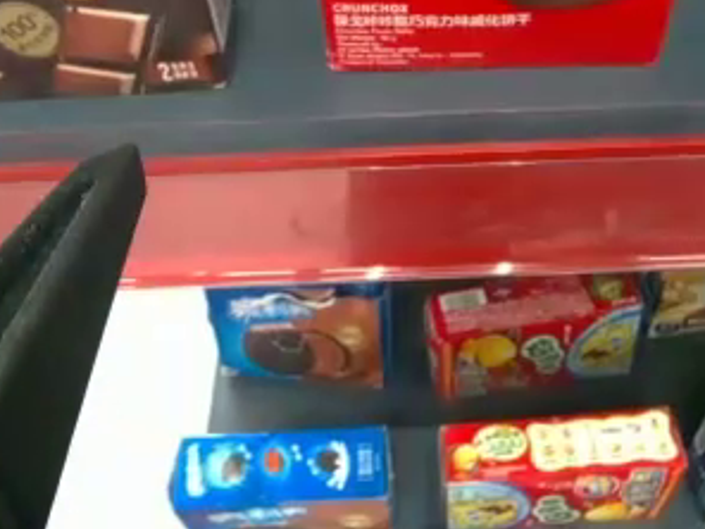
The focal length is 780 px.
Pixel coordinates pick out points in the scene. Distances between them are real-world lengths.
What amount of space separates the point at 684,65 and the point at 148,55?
0.15m

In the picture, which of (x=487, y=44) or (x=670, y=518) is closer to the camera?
(x=487, y=44)

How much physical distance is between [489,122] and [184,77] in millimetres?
89

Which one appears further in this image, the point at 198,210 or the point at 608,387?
the point at 608,387

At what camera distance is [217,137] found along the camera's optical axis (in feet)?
0.72

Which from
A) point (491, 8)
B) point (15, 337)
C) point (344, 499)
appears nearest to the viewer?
point (15, 337)

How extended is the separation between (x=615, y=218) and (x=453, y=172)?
0.05 meters

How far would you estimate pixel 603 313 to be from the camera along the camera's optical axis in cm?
52.2

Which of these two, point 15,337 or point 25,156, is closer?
point 15,337

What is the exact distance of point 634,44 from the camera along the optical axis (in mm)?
215

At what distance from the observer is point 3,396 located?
0.276ft

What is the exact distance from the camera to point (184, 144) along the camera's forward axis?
22.3cm

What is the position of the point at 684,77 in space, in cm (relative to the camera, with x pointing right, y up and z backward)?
(9.6, 5.4, -21.8)

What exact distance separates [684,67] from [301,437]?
0.34 m

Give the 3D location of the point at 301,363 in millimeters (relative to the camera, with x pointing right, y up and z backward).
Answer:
(-37, -72, -581)

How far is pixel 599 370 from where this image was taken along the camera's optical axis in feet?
1.84

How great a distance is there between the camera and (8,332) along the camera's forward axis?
0.09 meters

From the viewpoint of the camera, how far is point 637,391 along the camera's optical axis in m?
0.56

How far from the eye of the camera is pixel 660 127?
213mm

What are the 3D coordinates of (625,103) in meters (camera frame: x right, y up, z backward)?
(0.076, 0.045, -0.212)

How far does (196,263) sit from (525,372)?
373 mm

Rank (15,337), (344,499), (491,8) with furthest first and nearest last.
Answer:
(344,499), (491,8), (15,337)

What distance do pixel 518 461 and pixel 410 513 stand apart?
93 mm
